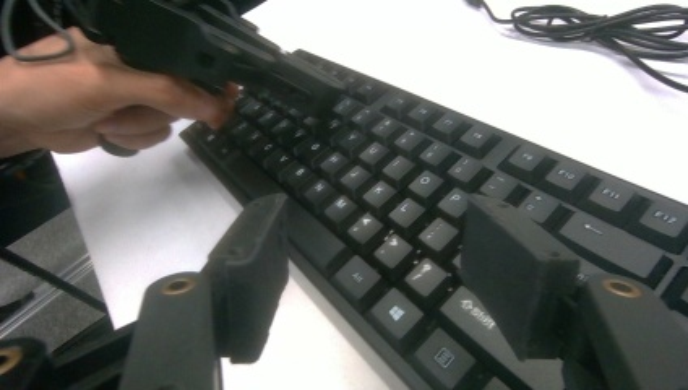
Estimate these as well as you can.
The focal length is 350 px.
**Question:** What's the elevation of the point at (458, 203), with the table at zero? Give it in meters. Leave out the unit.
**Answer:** 0.019

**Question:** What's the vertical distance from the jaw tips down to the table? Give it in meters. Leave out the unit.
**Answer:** 0.068

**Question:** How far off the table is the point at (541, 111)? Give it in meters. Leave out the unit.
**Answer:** 0.000

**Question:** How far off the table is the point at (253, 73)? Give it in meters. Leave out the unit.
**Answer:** 0.073

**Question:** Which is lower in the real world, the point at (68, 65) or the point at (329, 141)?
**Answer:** point at (329, 141)

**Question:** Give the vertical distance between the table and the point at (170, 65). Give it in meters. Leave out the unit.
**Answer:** 0.091

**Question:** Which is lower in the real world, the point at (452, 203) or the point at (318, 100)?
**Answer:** point at (452, 203)

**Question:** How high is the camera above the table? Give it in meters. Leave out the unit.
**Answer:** 0.159

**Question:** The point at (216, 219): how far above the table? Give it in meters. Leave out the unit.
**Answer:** 0.000

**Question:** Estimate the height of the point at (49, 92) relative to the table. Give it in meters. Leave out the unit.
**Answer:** 0.097

